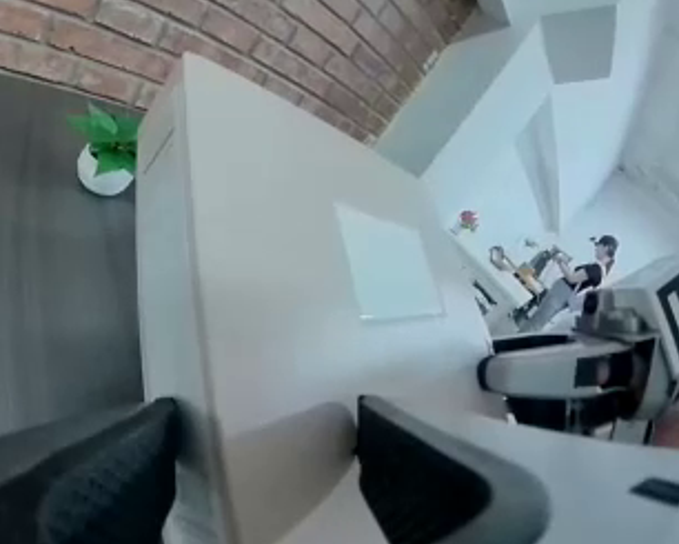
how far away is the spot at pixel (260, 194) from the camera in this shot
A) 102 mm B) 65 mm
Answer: A
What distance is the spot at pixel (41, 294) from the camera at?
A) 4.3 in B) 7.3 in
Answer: B
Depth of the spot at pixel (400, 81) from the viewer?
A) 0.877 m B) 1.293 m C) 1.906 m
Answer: A
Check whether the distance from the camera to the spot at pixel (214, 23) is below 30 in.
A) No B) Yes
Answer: B
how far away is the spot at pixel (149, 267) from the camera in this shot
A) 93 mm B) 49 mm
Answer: A
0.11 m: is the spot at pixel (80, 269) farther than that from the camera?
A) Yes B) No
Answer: A
